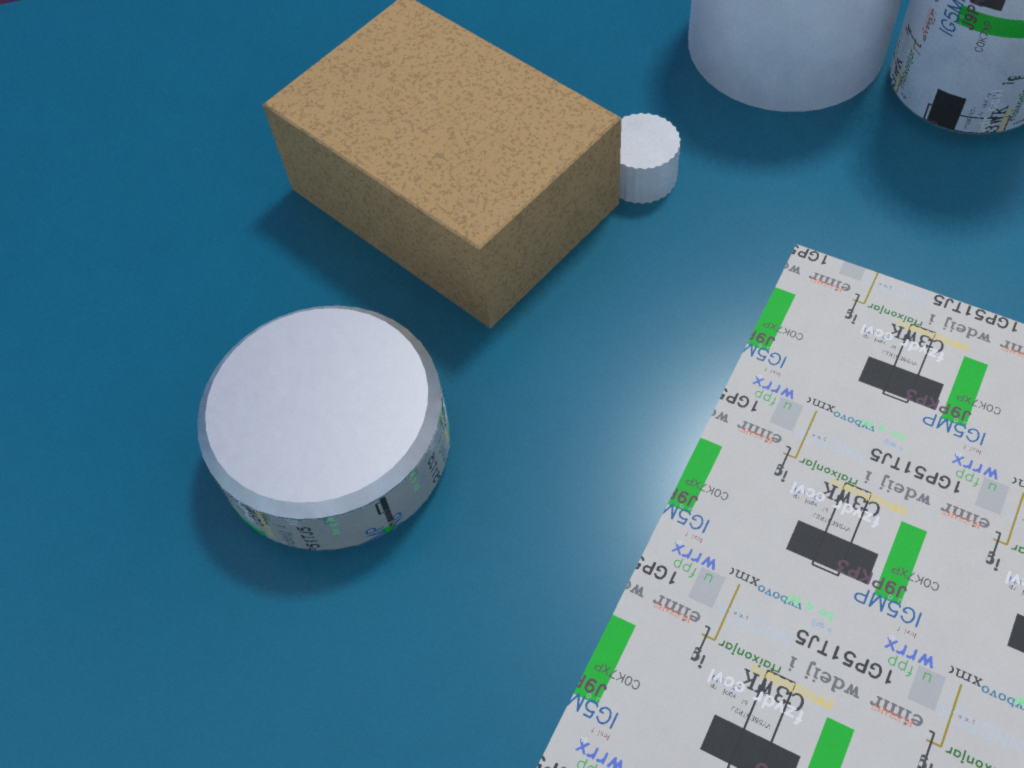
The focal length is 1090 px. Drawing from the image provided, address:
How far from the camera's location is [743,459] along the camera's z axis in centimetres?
39.1

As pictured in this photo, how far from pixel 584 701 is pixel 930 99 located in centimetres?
28.6

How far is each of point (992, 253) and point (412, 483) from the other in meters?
0.247

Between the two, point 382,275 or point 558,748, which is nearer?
point 558,748

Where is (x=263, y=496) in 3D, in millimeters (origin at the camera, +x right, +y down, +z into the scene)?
(-81, 37, 357)

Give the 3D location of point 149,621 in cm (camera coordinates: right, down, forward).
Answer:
(-12.4, 8.1, 37.4)

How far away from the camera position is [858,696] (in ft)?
1.135

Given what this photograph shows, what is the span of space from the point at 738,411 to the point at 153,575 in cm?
21.7

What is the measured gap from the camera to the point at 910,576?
1.198 feet

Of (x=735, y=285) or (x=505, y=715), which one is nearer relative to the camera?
(x=505, y=715)

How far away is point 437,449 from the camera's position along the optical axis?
378 mm

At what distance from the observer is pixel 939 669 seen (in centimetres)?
34.9

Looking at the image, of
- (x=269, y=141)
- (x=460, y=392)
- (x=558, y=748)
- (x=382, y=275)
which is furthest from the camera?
(x=269, y=141)

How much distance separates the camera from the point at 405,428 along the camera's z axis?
1.203 feet

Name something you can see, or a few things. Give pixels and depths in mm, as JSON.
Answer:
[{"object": "box", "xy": [449, 155], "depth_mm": 408}, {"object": "can", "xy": [325, 427], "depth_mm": 369}]

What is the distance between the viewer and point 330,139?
41.6 cm

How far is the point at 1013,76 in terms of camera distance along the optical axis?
16.94 inches

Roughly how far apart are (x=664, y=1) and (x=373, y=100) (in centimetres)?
17.3
